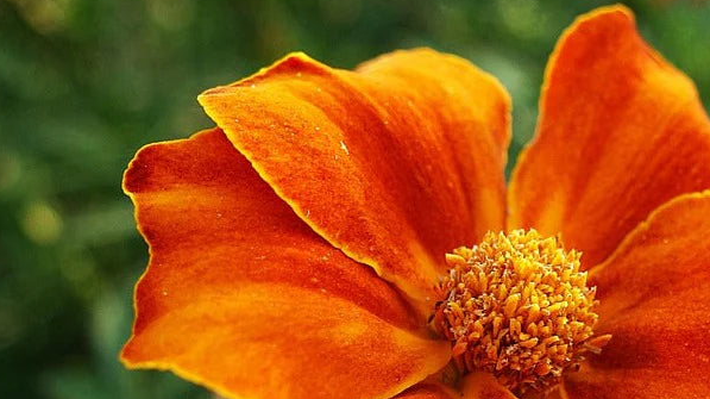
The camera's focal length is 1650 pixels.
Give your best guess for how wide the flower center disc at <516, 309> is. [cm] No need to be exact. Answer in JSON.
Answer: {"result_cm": 1}
